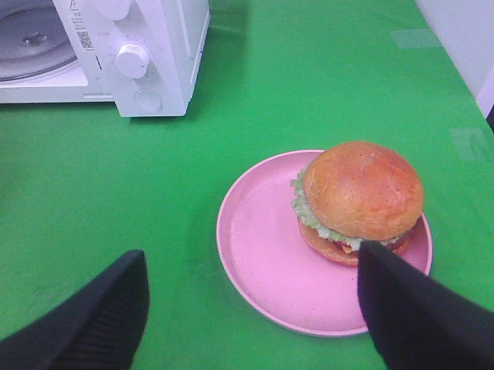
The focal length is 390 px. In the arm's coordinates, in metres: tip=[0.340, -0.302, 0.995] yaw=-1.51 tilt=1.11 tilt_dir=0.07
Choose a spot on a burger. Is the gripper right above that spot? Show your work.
Burger: pixel (360, 197)
Spot straight below the gripper: below the picture
Error right in the picture ≈ 0.101 m
Error up in the picture ≈ 0.148 m
Picture right, in the arm's axes = (cos(yaw), sin(yaw)) = (cos(-1.51), sin(-1.51)) = (0.061, -0.998)
Picture up, in the arm's axes = (-sin(yaw), cos(yaw)) = (0.998, 0.061)
Move = error right × picture right + error up × picture up = 0.101 × (0.061, -0.998) + 0.148 × (0.998, 0.061) = (0.154, -0.092) m
Goal = tip + move = (0.340, -0.302) + (0.154, -0.092) = (0.494, -0.394) m
Distance to move = √(0.154² + (-0.092)²) = 0.179 m
Lined up (within 0.02 m)? 0.179 ≥ 0.02, so no
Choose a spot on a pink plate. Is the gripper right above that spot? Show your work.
Pink plate: pixel (262, 247)
Spot straight below the gripper: below the picture
Error right in the picture ≈ 0.023 m
Error up in the picture ≈ 0.158 m
Picture right, in the arm's axes = (cos(yaw), sin(yaw)) = (cos(-1.51), sin(-1.51)) = (0.061, -0.998)
Picture up, in the arm's axes = (-sin(yaw), cos(yaw)) = (0.998, 0.061)
Move = error right × picture right + error up × picture up = 0.023 × (0.061, -0.998) + 0.158 × (0.998, 0.061) = (0.159, -0.013) m
Goal = tip + move = (0.340, -0.302) + (0.159, -0.013) = (0.499, -0.315) m
Distance to move = √(0.159² + (-0.013)²) = 0.160 m
Lined up (within 0.02 m)? 0.160 ≥ 0.02, so no
